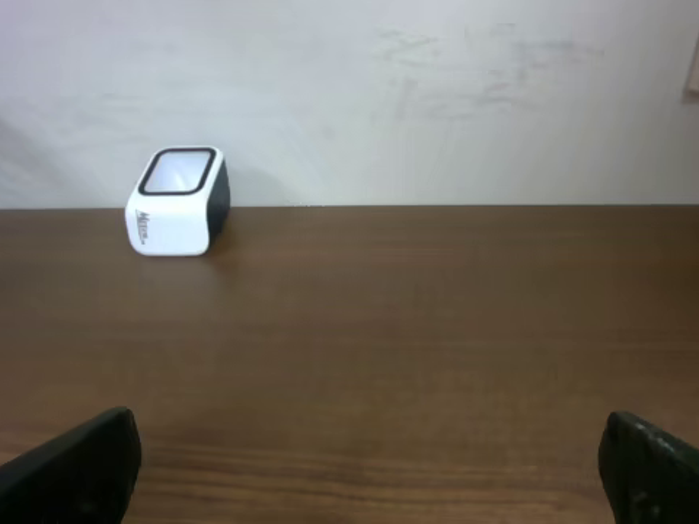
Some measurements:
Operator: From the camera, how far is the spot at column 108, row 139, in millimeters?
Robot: Estimated at 619 millimeters.
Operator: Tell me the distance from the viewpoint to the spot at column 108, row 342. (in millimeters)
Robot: Roughly 403 millimeters.
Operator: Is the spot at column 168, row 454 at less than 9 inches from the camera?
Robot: No.
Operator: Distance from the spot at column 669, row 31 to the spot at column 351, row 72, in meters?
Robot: Around 0.348 meters, point to point.
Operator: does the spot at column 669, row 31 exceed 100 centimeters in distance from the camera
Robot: No.
